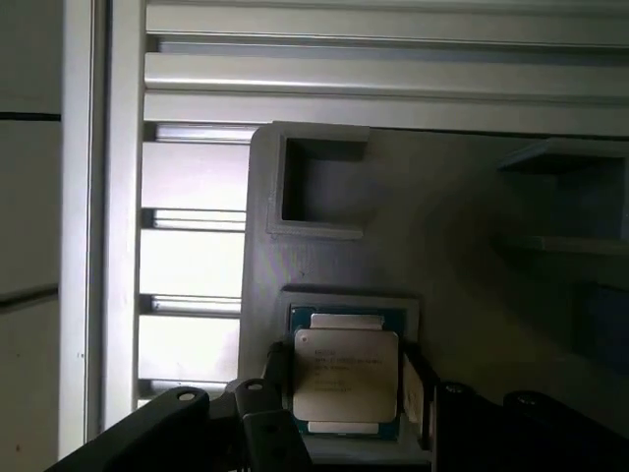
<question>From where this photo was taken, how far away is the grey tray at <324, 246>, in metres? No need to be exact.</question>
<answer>0.17 meters</answer>
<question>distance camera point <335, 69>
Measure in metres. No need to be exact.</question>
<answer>0.17 meters</answer>
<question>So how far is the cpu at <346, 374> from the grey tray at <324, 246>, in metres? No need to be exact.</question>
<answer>0.05 meters</answer>
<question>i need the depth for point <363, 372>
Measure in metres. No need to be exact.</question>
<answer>0.16 meters</answer>
